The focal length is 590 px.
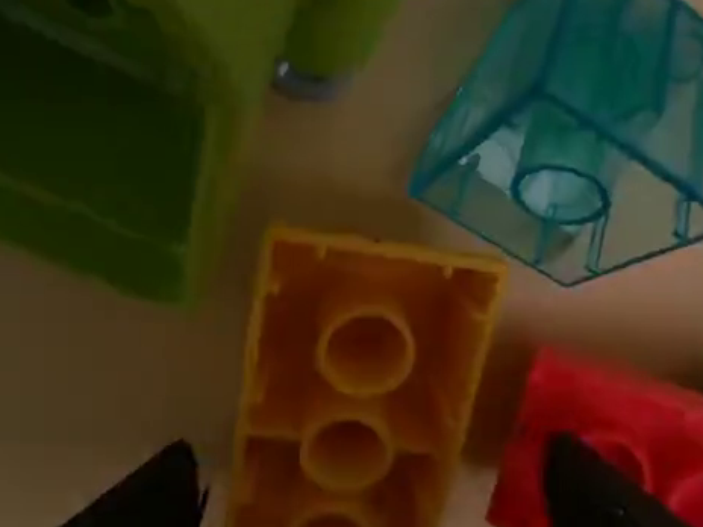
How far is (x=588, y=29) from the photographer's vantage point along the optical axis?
70 millimetres

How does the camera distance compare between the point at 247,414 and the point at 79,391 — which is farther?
the point at 79,391

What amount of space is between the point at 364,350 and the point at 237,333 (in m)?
0.030

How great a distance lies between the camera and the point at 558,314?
0.334 feet

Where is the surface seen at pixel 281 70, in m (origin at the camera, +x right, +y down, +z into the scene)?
(-0.010, -0.026, 0.081)

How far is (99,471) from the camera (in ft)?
0.359

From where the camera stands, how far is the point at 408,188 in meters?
0.092

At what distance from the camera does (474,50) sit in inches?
3.50

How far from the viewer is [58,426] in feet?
0.348

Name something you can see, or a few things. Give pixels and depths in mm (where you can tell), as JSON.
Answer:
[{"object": "boxy see-through plastic block", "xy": [632, 112]}, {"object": "hollow oblong plastic block", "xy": [346, 453], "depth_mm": 84}]

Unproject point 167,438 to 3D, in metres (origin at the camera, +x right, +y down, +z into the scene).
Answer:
(-0.033, 0.031, 0.108)

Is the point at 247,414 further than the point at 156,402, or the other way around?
the point at 156,402

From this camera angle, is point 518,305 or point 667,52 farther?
point 518,305

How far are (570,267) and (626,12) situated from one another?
3.8cm

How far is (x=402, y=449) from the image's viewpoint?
81 millimetres

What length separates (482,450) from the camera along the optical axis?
110mm

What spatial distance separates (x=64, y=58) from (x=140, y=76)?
0.41 inches

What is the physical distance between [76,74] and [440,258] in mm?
56
